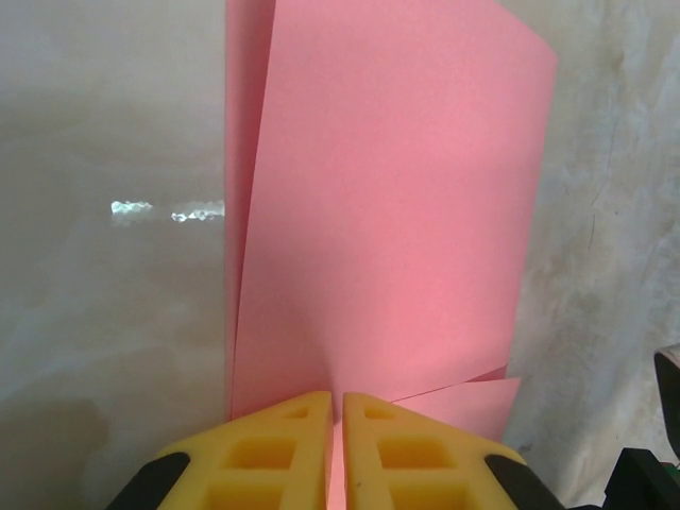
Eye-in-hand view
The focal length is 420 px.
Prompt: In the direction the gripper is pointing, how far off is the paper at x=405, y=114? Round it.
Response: 3 centimeters

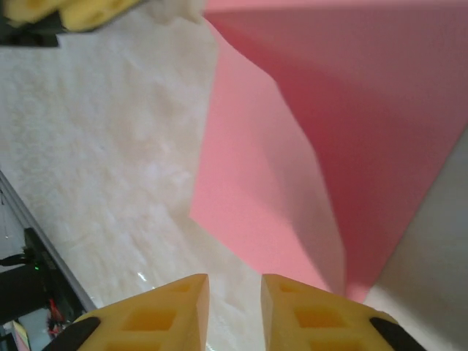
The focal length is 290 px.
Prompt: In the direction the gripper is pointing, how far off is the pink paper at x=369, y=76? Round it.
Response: 2 centimeters

